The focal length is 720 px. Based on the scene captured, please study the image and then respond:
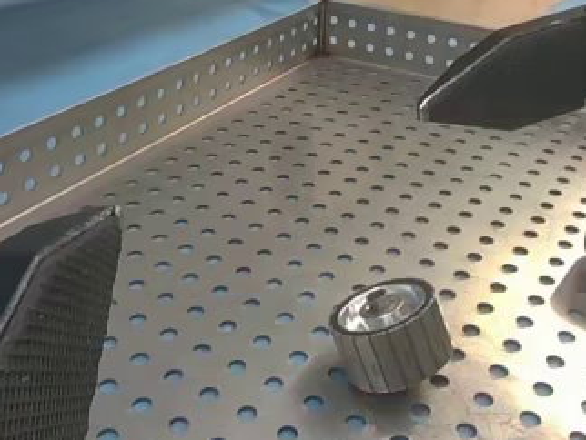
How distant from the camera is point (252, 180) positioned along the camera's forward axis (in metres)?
0.348

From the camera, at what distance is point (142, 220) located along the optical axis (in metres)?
0.318

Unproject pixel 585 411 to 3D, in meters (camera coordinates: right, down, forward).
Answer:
(0.091, 0.060, 0.227)

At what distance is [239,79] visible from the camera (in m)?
0.432

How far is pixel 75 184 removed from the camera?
1.125 ft

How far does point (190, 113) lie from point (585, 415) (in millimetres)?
259

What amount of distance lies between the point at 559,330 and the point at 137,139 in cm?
22.4

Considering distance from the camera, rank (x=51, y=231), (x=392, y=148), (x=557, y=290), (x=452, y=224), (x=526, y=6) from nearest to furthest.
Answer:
(x=51, y=231)
(x=557, y=290)
(x=452, y=224)
(x=392, y=148)
(x=526, y=6)

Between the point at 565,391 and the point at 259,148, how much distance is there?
0.202 m

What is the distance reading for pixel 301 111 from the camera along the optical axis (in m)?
0.420

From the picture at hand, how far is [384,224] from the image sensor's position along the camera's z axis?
12.50 inches

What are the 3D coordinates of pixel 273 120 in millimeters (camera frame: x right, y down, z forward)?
(-10, -57, 412)

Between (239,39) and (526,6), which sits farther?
(526,6)

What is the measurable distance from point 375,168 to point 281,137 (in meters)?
0.060

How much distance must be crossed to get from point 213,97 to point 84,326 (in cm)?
33.9

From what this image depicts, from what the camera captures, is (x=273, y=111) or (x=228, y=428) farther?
(x=273, y=111)

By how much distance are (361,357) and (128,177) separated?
179mm

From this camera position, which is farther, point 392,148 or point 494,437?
point 392,148

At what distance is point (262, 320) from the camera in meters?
0.263

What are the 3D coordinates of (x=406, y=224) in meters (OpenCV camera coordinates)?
(0.050, 0.002, 0.318)

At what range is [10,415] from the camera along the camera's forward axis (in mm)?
68

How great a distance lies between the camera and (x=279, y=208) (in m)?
0.327

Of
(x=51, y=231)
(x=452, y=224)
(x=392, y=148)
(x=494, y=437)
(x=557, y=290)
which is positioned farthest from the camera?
(x=392, y=148)
